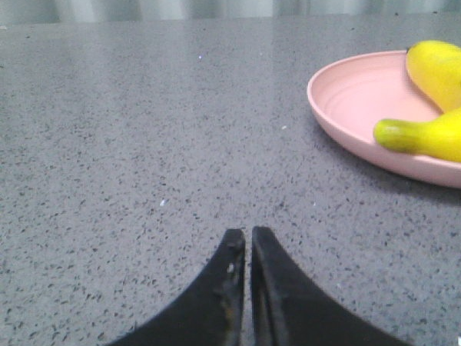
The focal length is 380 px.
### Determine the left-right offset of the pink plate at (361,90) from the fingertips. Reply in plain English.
The sideways correction needed to align the end effector with the pink plate at (361,90) is 10.5 cm to the right.

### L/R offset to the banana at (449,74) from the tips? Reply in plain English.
To be in line with the banana at (449,74), the fingertips should slide 15.1 cm to the right.

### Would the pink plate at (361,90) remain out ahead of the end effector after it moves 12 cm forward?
Yes.

